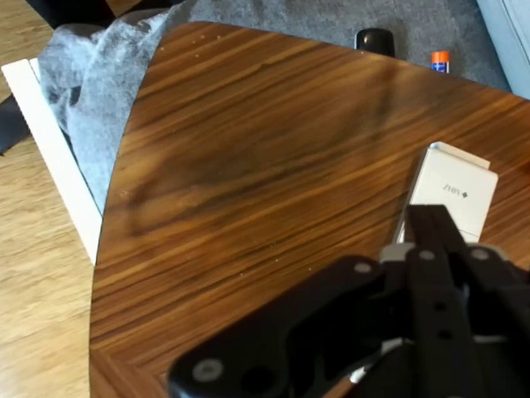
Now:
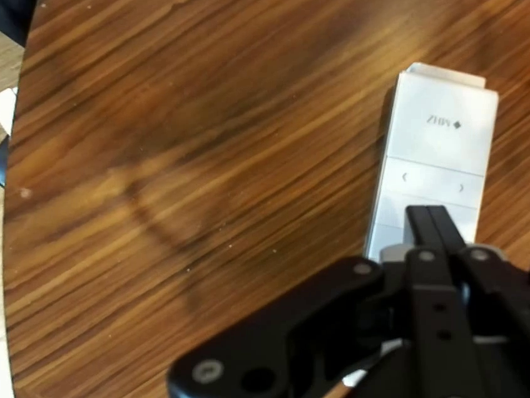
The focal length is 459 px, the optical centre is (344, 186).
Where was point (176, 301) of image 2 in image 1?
[228, 298]
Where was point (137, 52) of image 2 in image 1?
[229, 97]
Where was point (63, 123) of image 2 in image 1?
[163, 143]
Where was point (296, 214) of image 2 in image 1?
[331, 242]
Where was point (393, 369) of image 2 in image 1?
on the gripper
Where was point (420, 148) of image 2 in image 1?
hidden
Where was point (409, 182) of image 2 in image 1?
hidden
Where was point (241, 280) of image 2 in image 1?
[281, 288]
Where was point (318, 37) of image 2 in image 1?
[369, 108]
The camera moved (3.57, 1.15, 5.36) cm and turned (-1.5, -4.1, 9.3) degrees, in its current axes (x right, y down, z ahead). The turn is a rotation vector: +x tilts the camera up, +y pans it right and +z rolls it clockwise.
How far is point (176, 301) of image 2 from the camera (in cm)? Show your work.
Match in image 1: (228, 298)
Lens distortion: small
Corrected for the turn = (228, 298) rotated by (1.5, 4.1, -9.3) degrees = (281, 298)
Shift in x = 281 − 176 = 105 px
Pixels from centre = 281 − 344 = -63 px
Depth = (focal length × move right − pixels from centre × move ahead) ÷ shift = (459 × 3.57 − (-63) × 5.36) ÷ 105 = (1638.63 − (-337.68)) ÷ 105 = 1976.31 ÷ 105 = 18.8 cm
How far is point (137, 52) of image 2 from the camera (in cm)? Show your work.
Match in image 1: (229, 97)
Lens distortion: small
Corrected for the turn = (229, 97) rotated by (1.5, 4.1, -9.3) degrees = (249, 103)
Shift in x = 249 − 137 = 112 px
Pixels from centre = 249 − 344 = -95 px
Depth = (focal length × move right − pixels from centre × move ahead) ÷ shift = (459 × 3.57 − (-95) × 5.36) ÷ 112 = (1638.63 − (-509.2)) ÷ 112 = 2147.83 ÷ 112 = 19.2 cm
